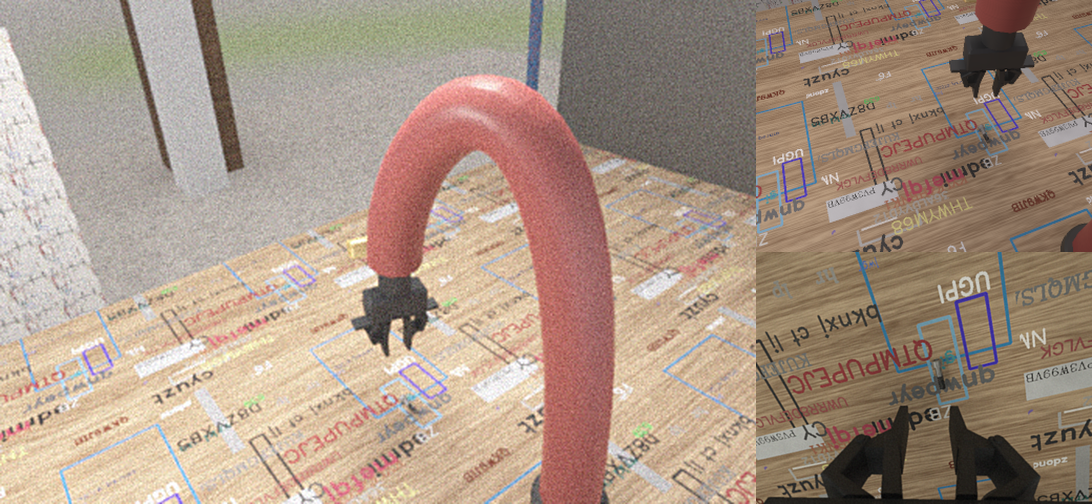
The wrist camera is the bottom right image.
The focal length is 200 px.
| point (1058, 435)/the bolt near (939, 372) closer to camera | the bolt near (939, 372) |
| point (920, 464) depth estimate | 288 mm |
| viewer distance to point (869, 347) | 227 mm |
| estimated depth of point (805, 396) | 253 mm |
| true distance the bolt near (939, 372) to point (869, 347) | 87 mm |
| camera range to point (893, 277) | 201 mm |
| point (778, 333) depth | 225 mm |
